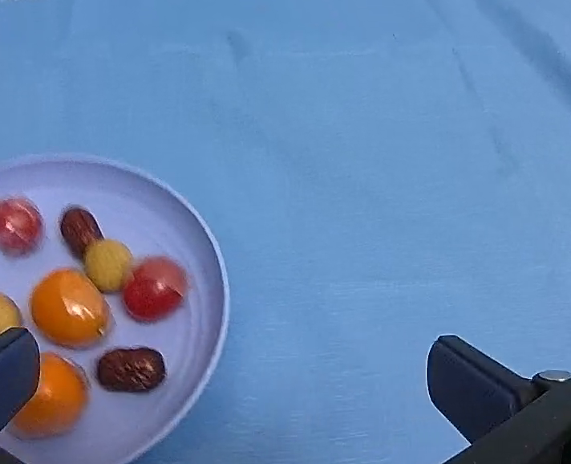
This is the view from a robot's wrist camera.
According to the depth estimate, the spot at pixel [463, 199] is 357 mm from the camera.
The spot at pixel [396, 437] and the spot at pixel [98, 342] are 148 mm apart.
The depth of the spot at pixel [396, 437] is 260 mm.
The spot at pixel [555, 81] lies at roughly 439 mm from the camera.
